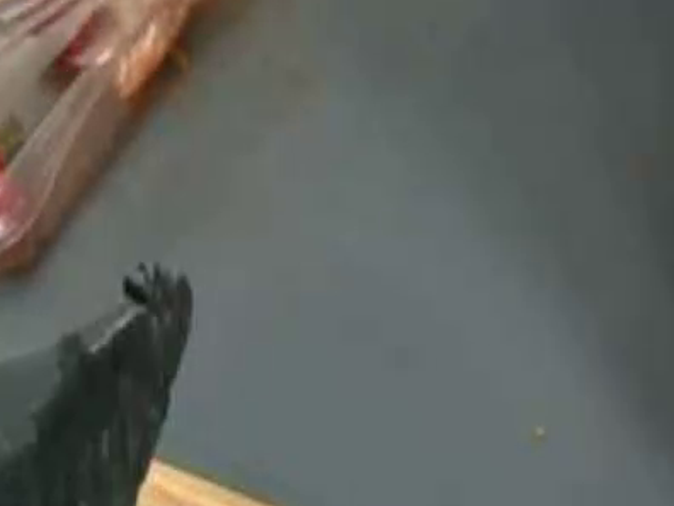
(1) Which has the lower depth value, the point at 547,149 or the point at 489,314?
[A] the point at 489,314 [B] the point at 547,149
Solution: A
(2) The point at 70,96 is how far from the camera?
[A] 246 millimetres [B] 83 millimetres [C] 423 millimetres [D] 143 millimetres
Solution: A
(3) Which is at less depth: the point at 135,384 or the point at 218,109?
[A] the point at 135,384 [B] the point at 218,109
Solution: A
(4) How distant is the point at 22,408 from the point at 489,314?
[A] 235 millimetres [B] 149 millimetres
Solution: B
